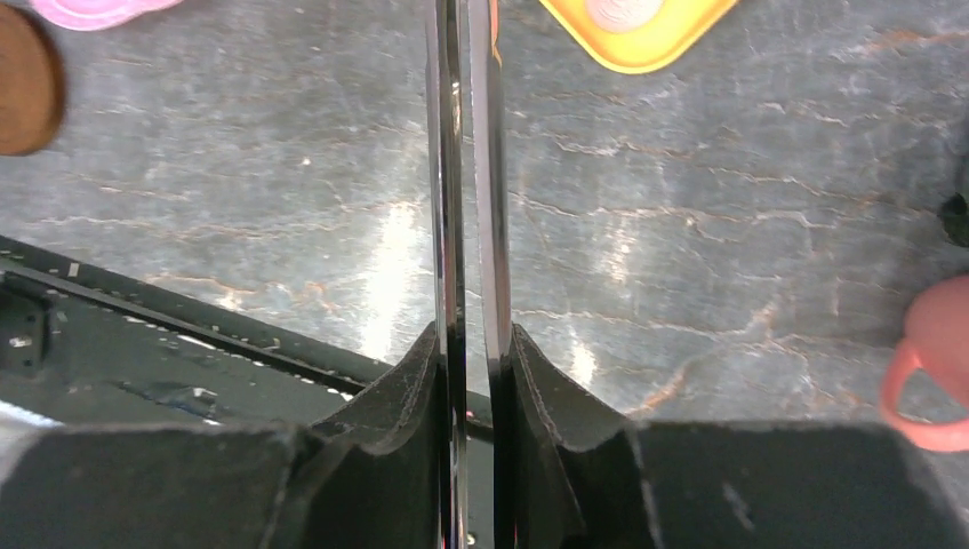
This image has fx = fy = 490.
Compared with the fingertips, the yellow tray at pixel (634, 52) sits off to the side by 3.6 inches right.
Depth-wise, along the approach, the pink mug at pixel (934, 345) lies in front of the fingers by 2.0 inches.
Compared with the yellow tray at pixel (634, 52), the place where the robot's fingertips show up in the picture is lower.
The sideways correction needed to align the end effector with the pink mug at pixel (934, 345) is 9.4 inches right.
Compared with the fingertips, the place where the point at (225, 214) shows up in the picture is higher.
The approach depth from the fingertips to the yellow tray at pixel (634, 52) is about 7.8 inches.
